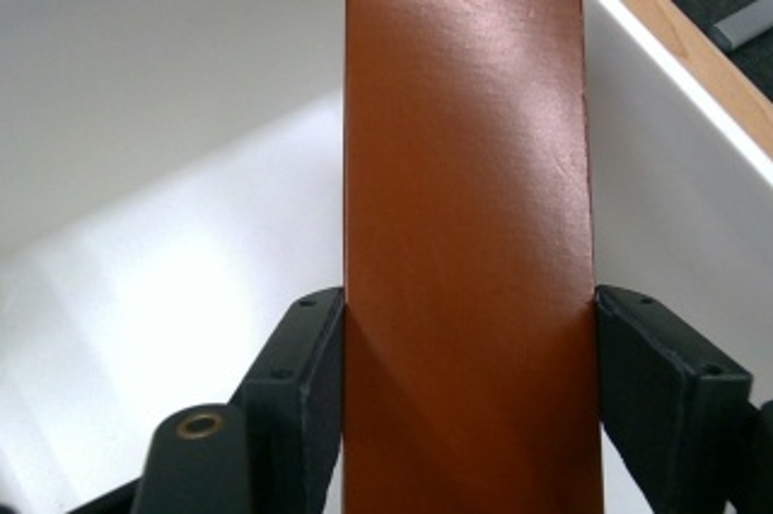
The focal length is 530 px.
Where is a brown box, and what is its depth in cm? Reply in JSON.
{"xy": [469, 290], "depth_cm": 9.4}
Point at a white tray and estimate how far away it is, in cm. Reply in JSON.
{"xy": [95, 145], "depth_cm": 15.1}
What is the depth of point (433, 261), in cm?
9.4
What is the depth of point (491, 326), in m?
0.093
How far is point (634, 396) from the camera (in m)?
0.082
